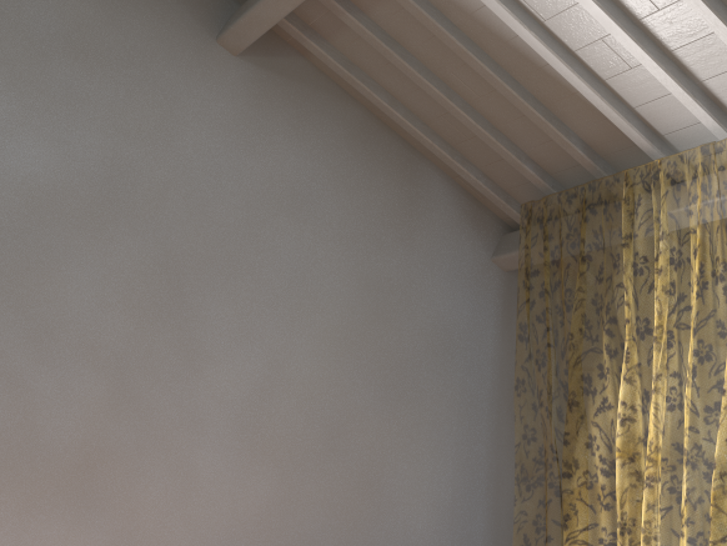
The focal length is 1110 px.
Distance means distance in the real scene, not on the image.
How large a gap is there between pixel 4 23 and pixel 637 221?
1034cm

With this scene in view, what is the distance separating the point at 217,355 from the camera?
5691mm

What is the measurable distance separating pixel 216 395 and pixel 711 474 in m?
9.85

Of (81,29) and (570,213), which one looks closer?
(81,29)

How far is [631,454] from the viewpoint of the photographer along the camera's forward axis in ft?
75.5

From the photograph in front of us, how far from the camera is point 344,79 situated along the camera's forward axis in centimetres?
604

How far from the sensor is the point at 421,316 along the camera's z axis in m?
6.29

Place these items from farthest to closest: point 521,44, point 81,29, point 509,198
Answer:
point 509,198
point 81,29
point 521,44

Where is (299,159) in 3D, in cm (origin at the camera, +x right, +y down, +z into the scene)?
(-34, -61, 607)

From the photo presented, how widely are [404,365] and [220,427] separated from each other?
113 cm

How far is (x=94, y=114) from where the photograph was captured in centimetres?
558

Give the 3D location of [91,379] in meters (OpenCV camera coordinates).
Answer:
(-1.29, 0.51, 5.38)

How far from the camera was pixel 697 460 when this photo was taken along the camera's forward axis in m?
14.0

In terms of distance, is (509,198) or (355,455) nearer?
(355,455)

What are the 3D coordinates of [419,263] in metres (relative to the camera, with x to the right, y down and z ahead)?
(0.32, -0.06, 6.33)

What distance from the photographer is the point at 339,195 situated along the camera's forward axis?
20.2ft

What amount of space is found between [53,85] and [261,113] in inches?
42.0

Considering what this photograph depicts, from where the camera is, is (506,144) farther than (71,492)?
Yes

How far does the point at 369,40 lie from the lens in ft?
18.4

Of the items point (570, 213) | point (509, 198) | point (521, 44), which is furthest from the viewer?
point (570, 213)

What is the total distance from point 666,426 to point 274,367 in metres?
9.94

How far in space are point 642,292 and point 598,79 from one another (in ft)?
35.3

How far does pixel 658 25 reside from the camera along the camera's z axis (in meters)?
4.60
